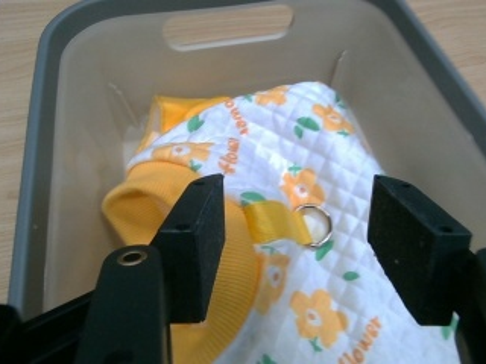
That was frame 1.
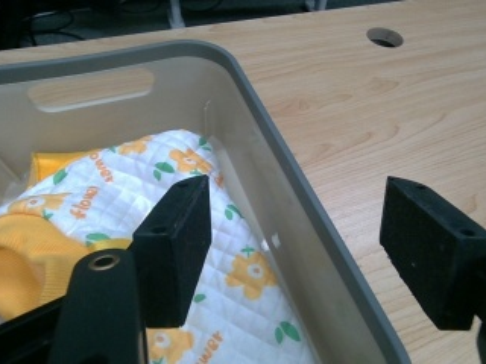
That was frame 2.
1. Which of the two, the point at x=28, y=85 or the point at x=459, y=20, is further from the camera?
point at x=459, y=20
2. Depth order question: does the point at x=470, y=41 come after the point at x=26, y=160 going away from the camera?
yes
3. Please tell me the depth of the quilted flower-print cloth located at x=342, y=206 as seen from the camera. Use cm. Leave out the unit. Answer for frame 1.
18.1
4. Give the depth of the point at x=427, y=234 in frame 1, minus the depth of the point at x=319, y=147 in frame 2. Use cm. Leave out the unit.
-23.4
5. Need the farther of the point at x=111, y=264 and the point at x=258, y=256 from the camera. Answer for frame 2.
point at x=258, y=256
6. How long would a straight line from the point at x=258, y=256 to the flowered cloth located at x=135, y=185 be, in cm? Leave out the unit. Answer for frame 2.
9.7
